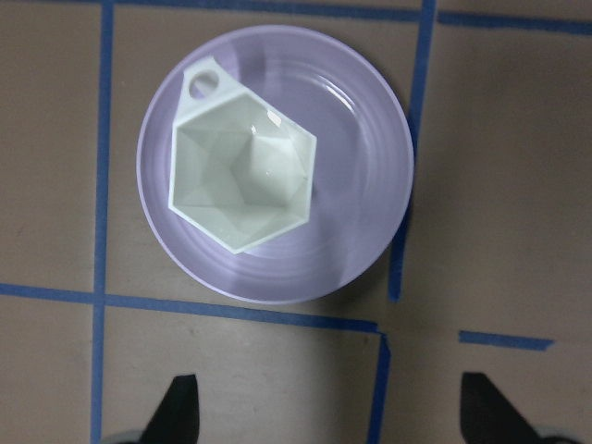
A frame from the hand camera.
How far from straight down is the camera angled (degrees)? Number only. 9
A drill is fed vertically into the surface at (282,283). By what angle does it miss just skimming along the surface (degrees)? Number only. 48
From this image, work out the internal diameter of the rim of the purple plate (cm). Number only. 19.0
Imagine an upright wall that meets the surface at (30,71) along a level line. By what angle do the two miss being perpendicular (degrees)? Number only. 0
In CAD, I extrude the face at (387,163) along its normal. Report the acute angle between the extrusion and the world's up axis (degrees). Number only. 28
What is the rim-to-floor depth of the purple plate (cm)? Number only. 1.9
